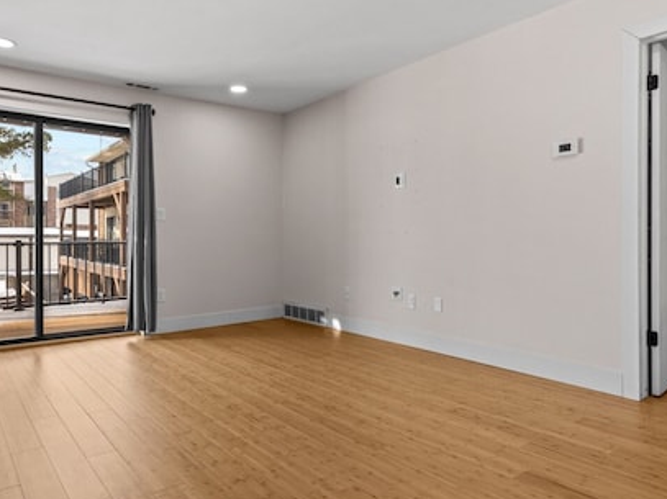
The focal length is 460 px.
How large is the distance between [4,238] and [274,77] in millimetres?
3280

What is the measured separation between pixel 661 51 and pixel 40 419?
4186mm

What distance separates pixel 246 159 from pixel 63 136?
6.40ft

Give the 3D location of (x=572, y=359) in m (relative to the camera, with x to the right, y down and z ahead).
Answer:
(1.54, 0.72, 3.22)

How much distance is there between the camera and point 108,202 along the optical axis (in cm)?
591

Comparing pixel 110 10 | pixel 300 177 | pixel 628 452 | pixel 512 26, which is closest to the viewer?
pixel 628 452

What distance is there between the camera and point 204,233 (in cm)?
497

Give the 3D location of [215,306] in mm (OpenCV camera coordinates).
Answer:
(-1340, 641, 5045)

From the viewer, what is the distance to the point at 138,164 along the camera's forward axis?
435 centimetres

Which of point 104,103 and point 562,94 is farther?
point 104,103

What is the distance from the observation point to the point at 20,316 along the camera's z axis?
4.88 meters

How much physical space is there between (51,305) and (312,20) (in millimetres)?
4367

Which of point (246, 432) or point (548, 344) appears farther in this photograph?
point (548, 344)

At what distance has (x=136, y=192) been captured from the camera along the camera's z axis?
4353 mm

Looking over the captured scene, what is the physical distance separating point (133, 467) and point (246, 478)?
20.0 inches

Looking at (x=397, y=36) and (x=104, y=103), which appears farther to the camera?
(x=104, y=103)

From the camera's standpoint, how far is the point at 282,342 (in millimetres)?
4284

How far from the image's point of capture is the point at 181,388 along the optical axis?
293 centimetres

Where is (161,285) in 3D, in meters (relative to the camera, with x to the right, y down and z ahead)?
(-1.81, 0.38, 4.64)

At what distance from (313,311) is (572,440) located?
316 centimetres

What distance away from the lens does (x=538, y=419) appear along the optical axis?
8.59 ft

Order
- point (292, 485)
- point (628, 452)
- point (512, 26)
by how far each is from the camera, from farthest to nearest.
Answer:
point (512, 26)
point (628, 452)
point (292, 485)

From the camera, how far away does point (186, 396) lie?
2.79 m
